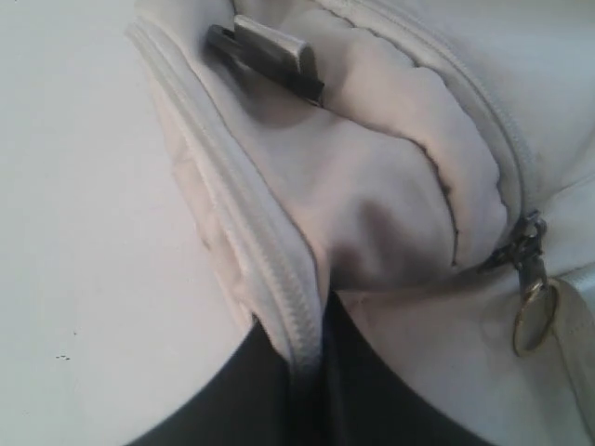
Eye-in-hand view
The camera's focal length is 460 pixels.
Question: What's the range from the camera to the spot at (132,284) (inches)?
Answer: Its depth is about 12.6 inches.

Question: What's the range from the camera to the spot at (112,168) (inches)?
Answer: Its depth is about 14.1 inches.

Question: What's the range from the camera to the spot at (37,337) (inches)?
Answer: Its depth is about 12.0 inches.

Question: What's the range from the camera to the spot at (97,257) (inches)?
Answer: Its depth is about 12.9 inches.

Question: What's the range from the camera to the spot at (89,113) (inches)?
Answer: Its depth is about 15.0 inches.

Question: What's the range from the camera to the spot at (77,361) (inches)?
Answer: Its depth is about 11.7 inches.

